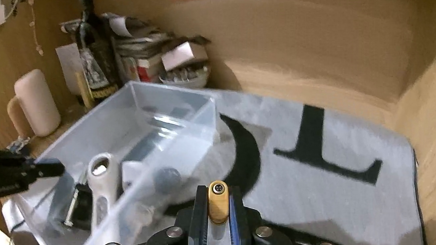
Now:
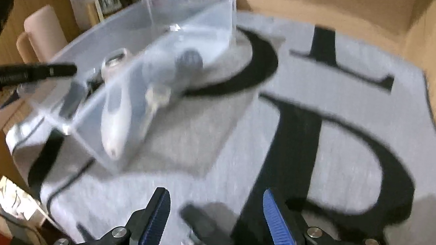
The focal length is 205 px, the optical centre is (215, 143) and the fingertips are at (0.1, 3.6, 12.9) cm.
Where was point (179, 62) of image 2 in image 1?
[158, 182]
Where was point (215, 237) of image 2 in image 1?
out of view
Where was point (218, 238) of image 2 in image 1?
out of view
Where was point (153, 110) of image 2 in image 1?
[137, 229]
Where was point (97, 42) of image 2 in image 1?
[83, 135]
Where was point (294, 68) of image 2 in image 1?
[277, 173]
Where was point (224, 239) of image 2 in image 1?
out of view
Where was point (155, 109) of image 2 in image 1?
[139, 227]
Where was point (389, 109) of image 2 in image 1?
[371, 205]
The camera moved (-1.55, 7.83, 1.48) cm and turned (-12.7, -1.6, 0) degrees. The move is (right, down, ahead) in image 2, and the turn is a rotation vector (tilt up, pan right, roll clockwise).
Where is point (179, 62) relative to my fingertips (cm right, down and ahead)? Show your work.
In image 1: (158, 182)
Lens distortion: too large to triangulate
Depth by eye ≈ 19.0 cm
Right of the camera ≈ -3.6 cm
Down from the camera ≈ -8.0 cm
From the fingertips = (right, down, depth) - fingertips = (-3.6, -8.0, 19.0) - (0.1, 3.6, 12.9) = (-3.7, -11.6, 6.1) cm
Between the fingers? no
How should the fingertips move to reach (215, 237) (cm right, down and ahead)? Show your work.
In image 1: out of view, so can't triangulate
Depth by eye ≈ 11.9 cm
Right of the camera ≈ 0.0 cm
Down from the camera ≈ 5.9 cm
From the fingertips = (right, down, depth) - fingertips = (0.0, 5.9, 11.9) - (0.1, 3.6, 12.9) = (-0.1, 2.3, -1.0) cm
Between the fingers? no
